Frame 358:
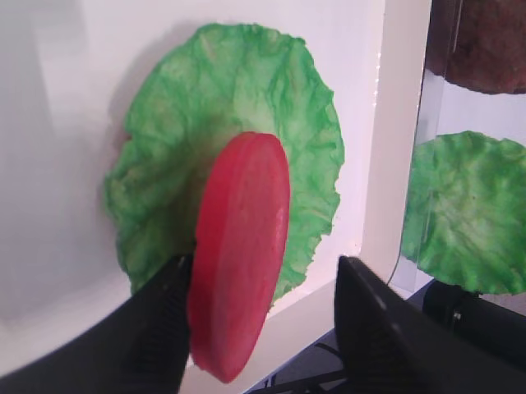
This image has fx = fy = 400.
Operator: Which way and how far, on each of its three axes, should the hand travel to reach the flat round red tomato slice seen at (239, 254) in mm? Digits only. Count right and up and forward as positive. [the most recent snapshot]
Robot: -8, 7, -2
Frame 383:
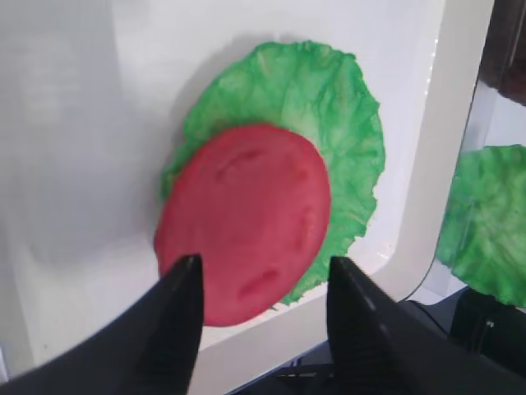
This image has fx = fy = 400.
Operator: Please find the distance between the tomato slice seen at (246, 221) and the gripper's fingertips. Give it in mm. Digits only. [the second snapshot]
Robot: 27
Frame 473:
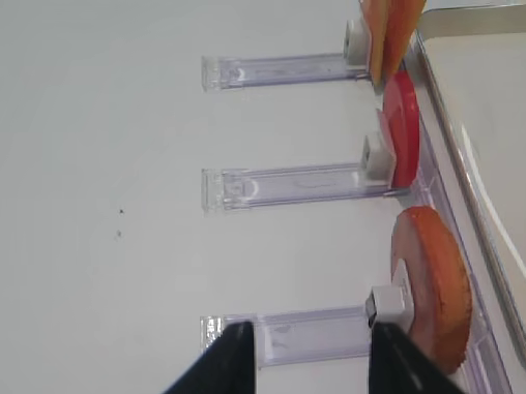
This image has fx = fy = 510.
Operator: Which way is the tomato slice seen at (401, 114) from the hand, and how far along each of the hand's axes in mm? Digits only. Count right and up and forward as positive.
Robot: 64, 15, 244
